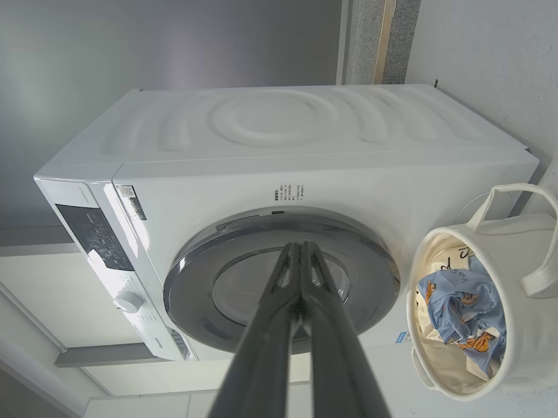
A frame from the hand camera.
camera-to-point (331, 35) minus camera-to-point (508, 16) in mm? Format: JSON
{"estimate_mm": 646}
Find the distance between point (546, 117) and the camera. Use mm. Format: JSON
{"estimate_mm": 458}
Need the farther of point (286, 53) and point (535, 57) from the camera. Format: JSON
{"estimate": "point (286, 53)"}
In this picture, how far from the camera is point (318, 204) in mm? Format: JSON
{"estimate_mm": 471}
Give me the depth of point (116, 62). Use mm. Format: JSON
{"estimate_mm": 1182}
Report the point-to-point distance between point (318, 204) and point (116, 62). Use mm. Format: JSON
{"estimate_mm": 1165}
